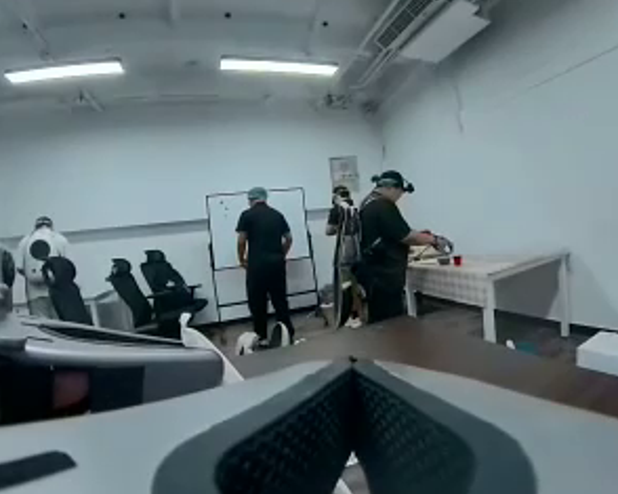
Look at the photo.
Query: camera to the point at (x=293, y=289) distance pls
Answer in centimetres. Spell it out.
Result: Four hundred eighty-eight centimetres.
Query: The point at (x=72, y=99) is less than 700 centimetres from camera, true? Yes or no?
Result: Yes.
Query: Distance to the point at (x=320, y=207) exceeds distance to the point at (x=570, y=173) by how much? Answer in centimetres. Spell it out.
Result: Two hundred ninety-one centimetres.
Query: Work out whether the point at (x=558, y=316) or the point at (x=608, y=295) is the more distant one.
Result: The point at (x=558, y=316).
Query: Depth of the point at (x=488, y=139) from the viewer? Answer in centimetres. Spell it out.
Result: Two hundred eighty-seven centimetres.
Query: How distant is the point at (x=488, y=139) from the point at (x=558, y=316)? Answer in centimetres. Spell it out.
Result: One hundred ninety-one centimetres.
